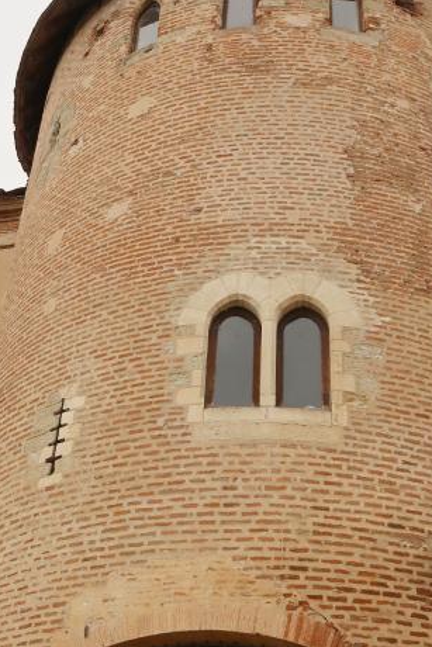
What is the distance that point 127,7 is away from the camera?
44.2ft

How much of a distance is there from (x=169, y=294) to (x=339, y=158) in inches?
93.0

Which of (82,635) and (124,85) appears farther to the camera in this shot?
(124,85)

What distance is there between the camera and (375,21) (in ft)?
40.3

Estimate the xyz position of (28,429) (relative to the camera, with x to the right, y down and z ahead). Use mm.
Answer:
(-1785, 1012, 9940)

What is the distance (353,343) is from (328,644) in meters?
2.78

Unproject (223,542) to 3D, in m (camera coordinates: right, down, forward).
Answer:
(0.06, 1.73, 8.26)

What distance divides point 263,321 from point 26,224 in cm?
439

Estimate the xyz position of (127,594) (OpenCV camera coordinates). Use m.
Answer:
(-0.70, 2.15, 8.27)

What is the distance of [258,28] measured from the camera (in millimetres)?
12105

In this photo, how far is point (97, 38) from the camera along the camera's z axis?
537 inches

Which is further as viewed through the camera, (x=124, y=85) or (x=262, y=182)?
(x=124, y=85)

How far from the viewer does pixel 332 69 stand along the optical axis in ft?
38.0

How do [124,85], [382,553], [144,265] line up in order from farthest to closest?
[124,85] → [144,265] → [382,553]

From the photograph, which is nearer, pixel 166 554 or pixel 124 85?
pixel 166 554

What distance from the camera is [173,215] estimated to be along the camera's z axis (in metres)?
10.5

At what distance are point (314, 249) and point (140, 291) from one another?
5.66 ft

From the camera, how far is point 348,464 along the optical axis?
8.64m

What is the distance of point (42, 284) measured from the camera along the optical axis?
1122 cm

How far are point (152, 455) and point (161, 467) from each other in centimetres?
16

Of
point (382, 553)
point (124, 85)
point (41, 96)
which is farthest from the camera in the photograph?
point (41, 96)

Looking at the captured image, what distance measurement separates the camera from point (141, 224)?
10660 mm

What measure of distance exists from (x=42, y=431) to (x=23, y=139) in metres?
7.45
